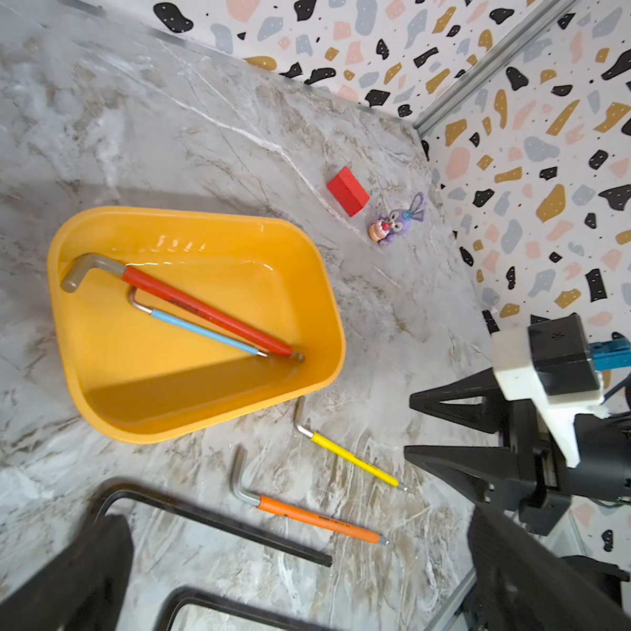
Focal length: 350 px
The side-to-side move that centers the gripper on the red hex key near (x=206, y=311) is 88 mm left.
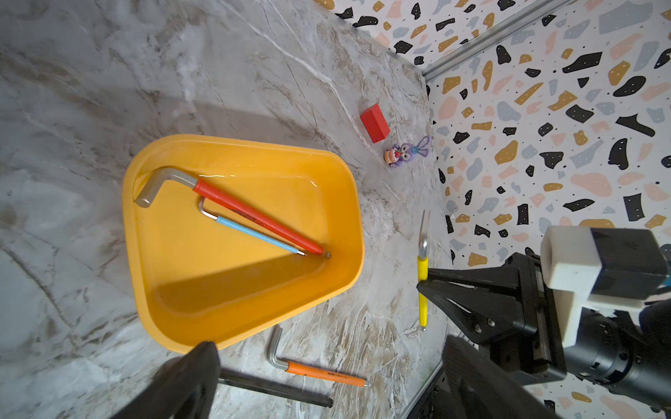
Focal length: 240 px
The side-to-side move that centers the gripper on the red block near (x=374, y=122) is 81 mm right.
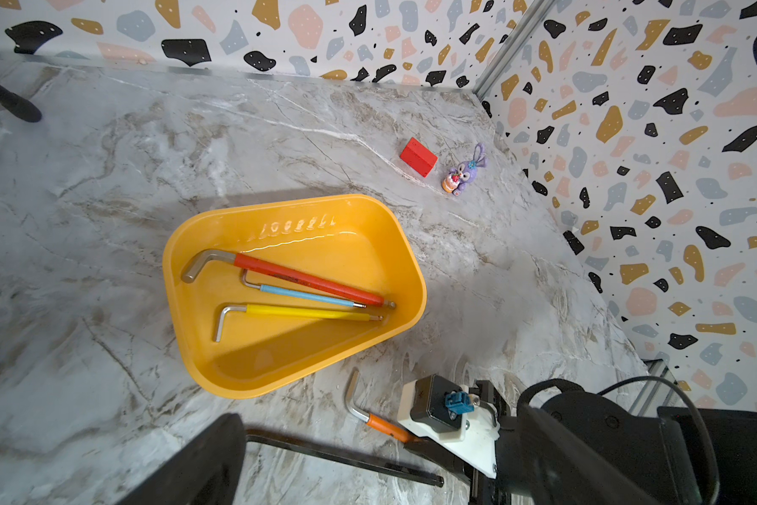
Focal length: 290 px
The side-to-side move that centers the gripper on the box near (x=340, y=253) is 54 mm left.
